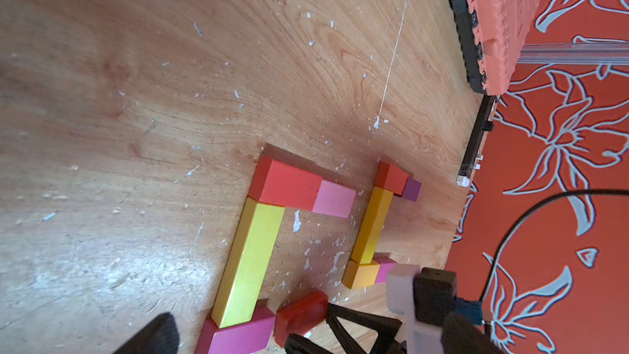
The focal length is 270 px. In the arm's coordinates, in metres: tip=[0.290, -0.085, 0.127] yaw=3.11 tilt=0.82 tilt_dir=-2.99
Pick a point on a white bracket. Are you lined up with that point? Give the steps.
White bracket: at (403, 295)
Where the gripper would land if lowered straight down: (178, 218)
Offset right in the picture ≈ 0.135 m
Offset up in the picture ≈ -0.086 m
Picture right, in the arm's axes = (cos(yaw), sin(yaw)) = (cos(3.11), sin(3.11)) = (-1.000, 0.032)
Picture up, in the arm's axes = (-sin(yaw), cos(yaw)) = (-0.032, -1.000)
Move = offset right · picture right + offset up · picture up = 0.135 · (-1.000, 0.032) + (-0.086) · (-0.032, -1.000) = (-0.132, 0.090) m
New position = tip + move = (0.290, -0.085) + (-0.132, 0.090) = (0.158, 0.005) m
Length of the move = √((-0.132)² + 0.090²) = 0.160 m
Lined up (within 0.02 m)? 0.160 ≥ 0.02, so no
